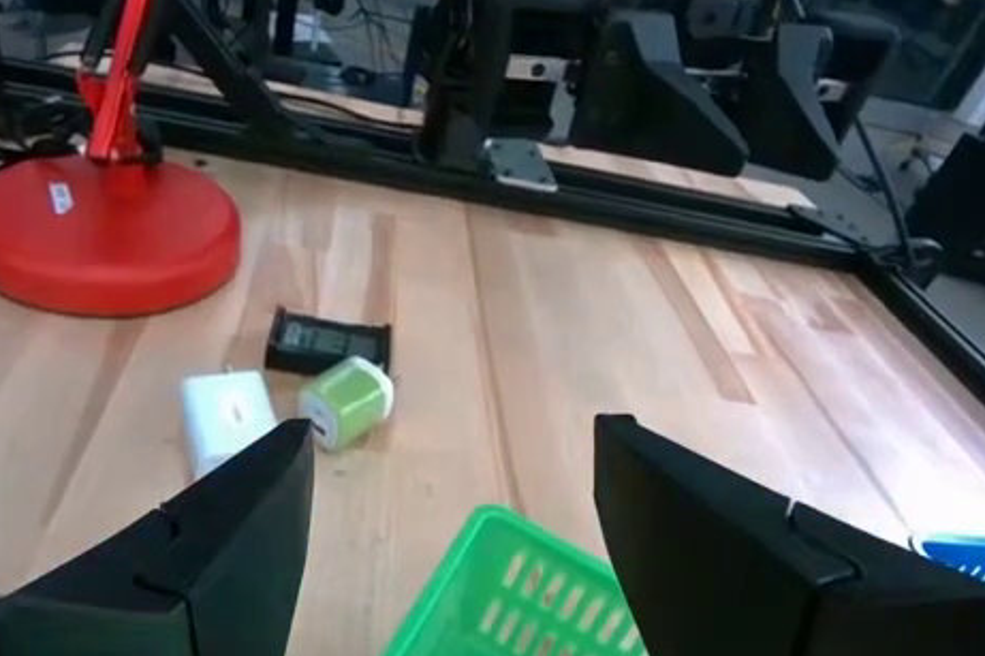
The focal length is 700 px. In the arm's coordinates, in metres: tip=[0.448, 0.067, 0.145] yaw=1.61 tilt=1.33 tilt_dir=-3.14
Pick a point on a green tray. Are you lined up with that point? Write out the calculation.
Green tray: at (518, 652)
Going straight down, the gripper lands: below the image
Offset right in the image ≈ 0.053 m
Offset up in the image ≈ 0.060 m
Image right, in the arm's axes = (cos(yaw), sin(yaw)) = (cos(1.61), sin(1.61)) = (-0.039, 0.999)
Image up, in the arm's axes = (-sin(yaw), cos(yaw)) = (-0.999, -0.039)
Move = offset right × image right + offset up × image up = 0.053 × (-0.039, 0.999) + 0.060 × (-0.999, -0.039) = (-0.062, 0.051) m
Target = tip + move = (0.448, 0.067) + (-0.062, 0.051) = (0.386, 0.118) m
Distance to move = √((-0.062)² + 0.051²) = 0.080 m
Lined up (within 0.02 m)? 0.080 ≥ 0.02, so no
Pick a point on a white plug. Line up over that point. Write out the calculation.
White plug: at (227, 407)
Going straight down, the gripper lands: below the image
Offset right in the image ≈ -0.066 m
Offset up in the image ≈ 0.145 m
Image right, in the arm's axes = (cos(yaw), sin(yaw)) = (cos(1.61), sin(1.61)) = (-0.039, 0.999)
Image up, in the arm's axes = (-sin(yaw), cos(yaw)) = (-0.999, -0.039)
Move = offset right × image right + offset up × image up = -0.066 × (-0.039, 0.999) + 0.145 × (-0.999, -0.039) = (-0.142, -0.072) m
Target = tip + move = (0.448, 0.067) + (-0.142, -0.072) = (0.306, -0.005) m
Distance to move = √((-0.142)² + (-0.072)²) = 0.159 m
Lined up already (within 0.02 m)? 0.159 ≥ 0.02, so no
